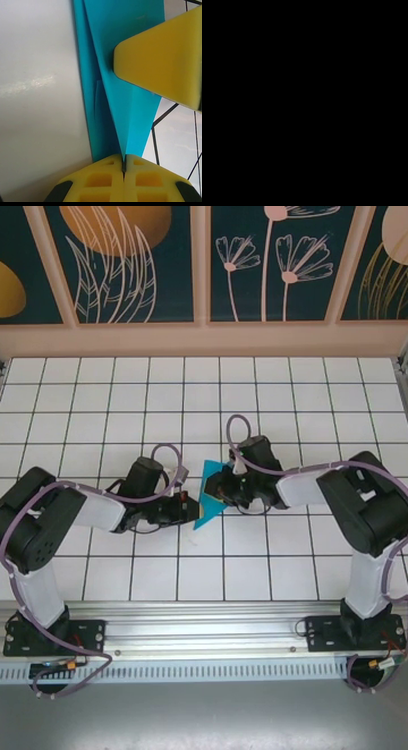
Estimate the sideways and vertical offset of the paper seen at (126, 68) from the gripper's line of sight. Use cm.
right by 0.1 centimeters and up by 5.4 centimeters

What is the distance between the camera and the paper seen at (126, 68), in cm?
roughly 7.1 centimeters

